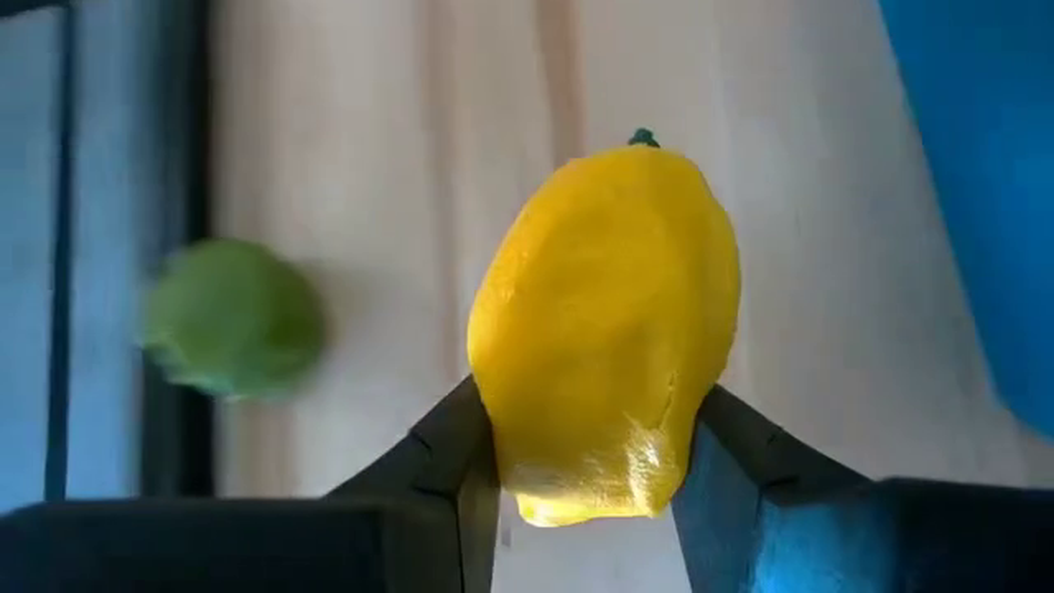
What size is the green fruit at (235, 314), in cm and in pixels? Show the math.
Actual size ≈ 4.6 cm
Edges: (228, 394), (242, 241)
Size in pixels = √((242 - 228)² + (394 - 241)²) = 154 px
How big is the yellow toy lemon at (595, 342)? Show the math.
Actual size ≈ 6.7 cm
Edges: (530, 521), (667, 150)
Size in pixels = √((667 - 530)² + (521 - 150)²) = 395 px
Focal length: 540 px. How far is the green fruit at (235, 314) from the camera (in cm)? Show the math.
Depth = focal length · actual size / size in pixels = 540 · 4.6 / 154 = 16.1 cm
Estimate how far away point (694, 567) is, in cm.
8.2
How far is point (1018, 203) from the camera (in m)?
0.135
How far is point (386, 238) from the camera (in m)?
0.183
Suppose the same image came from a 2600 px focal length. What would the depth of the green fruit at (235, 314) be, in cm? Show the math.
Depth = focal length · actual size / size in pixels = 2600 · 4.6 / 154 = 77.7 cm
